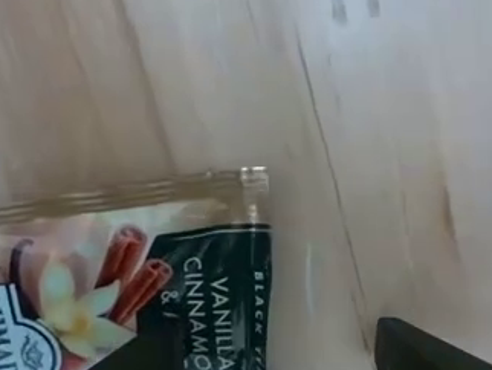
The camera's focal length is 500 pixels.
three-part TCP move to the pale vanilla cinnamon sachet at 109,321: left: 3.7 cm, then up: 0.3 cm, then back: 0.1 cm
